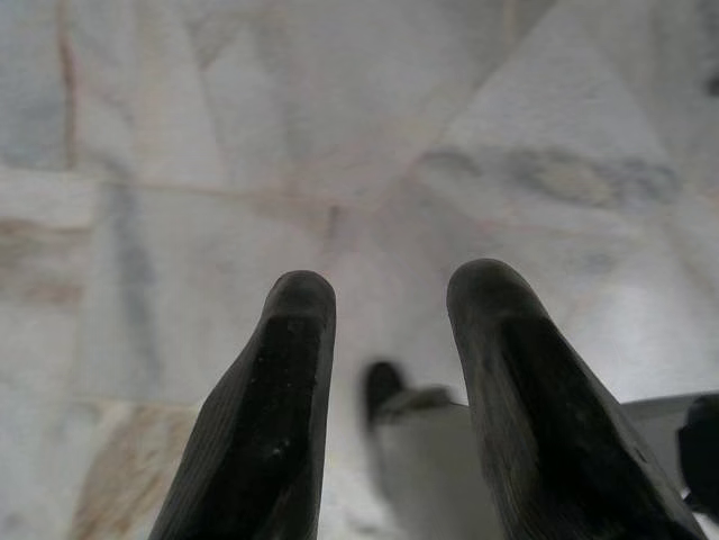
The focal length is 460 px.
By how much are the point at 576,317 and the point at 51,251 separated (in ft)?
2.460

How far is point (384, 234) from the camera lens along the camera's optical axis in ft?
2.134

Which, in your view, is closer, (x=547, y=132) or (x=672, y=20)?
(x=547, y=132)

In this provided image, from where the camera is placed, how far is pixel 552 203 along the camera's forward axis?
2.161 feet

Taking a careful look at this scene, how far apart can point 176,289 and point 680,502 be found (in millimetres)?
654

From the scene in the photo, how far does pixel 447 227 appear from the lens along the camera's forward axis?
65.2 cm

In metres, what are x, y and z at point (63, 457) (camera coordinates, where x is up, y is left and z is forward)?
(-0.251, 0.405, 0.624)

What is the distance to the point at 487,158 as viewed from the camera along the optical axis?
661 millimetres

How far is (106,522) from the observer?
619mm

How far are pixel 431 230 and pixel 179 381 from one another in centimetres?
41.0

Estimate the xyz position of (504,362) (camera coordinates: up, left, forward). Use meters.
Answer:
(-0.014, -0.022, 0.069)

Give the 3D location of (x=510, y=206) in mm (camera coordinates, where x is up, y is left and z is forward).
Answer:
(94, -213, 656)

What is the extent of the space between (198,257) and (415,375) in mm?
345

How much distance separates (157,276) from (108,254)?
7.7cm

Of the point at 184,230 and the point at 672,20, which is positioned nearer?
the point at 184,230

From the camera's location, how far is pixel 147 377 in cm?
63.3

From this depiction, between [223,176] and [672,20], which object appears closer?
[223,176]

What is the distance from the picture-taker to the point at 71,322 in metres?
0.638

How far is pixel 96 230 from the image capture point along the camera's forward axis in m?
0.649

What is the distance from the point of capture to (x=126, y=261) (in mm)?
645

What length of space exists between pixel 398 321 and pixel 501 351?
57.5 centimetres
